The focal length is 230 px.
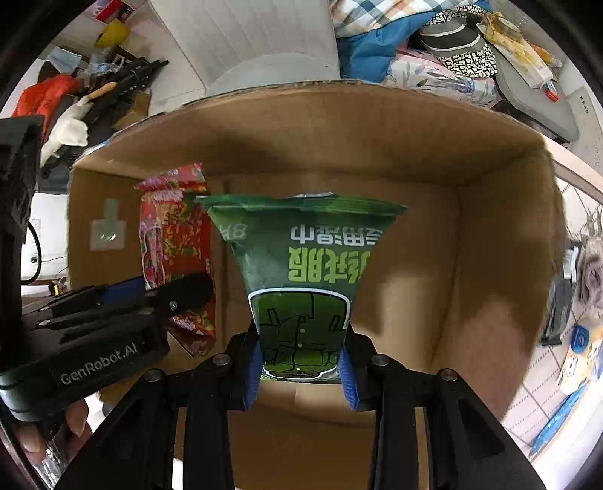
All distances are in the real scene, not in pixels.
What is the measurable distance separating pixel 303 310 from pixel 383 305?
113 millimetres

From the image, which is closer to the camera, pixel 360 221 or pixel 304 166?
pixel 360 221

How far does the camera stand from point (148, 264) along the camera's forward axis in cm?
13.2

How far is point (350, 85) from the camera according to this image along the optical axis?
70 millimetres

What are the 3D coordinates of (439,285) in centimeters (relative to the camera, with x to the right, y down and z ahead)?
(11.4, 2.4, 16.2)

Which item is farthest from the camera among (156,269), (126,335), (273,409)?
(273,409)

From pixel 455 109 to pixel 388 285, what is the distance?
13.7cm

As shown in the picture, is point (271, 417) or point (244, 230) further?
point (271, 417)

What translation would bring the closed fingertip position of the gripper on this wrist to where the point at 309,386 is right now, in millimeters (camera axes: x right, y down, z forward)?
(10, 88, 67)

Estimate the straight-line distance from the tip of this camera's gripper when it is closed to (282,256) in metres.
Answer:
0.062

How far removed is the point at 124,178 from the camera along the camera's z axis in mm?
191

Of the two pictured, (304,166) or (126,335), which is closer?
(126,335)

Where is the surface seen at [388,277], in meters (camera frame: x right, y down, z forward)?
(0.070, 0.017, 0.172)

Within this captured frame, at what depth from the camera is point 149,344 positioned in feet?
0.228

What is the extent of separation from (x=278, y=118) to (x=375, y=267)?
5.02 inches

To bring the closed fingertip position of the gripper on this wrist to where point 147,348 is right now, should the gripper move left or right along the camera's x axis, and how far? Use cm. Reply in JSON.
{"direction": "left", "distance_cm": 5.8}

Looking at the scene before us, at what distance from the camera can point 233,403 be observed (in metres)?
0.063

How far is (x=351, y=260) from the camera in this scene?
0.255 feet

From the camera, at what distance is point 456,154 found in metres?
0.098

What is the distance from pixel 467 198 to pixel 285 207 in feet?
0.478

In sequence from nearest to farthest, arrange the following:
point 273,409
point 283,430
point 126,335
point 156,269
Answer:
point 126,335 → point 156,269 → point 283,430 → point 273,409

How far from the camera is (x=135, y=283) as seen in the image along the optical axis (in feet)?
0.459

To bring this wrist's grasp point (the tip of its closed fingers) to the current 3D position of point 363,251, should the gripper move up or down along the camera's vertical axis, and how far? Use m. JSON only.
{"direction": "up", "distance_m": 0.038}

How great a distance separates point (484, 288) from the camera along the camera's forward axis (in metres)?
0.109

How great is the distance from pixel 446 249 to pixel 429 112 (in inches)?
4.77

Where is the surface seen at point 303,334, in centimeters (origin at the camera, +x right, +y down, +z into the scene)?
(0.2, 3.2, 9.0)

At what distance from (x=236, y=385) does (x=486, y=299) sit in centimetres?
14.0
